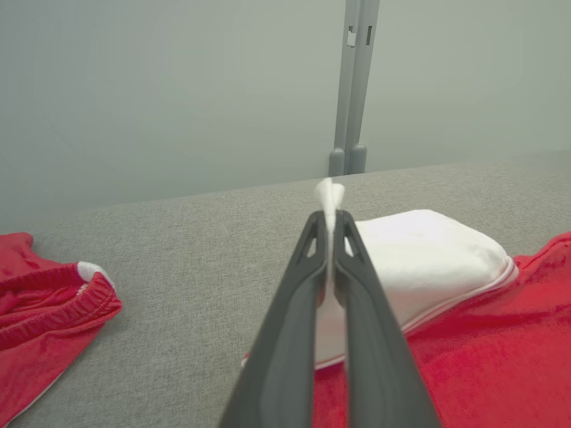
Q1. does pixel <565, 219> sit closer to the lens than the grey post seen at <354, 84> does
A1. yep

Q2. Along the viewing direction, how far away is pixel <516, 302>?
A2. 18.7 cm

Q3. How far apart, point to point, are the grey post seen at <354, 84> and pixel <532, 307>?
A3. 49.1 cm

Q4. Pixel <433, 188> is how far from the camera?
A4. 31.9 cm

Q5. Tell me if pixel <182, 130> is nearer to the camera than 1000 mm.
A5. yep

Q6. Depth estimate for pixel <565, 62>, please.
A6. 61.4 cm

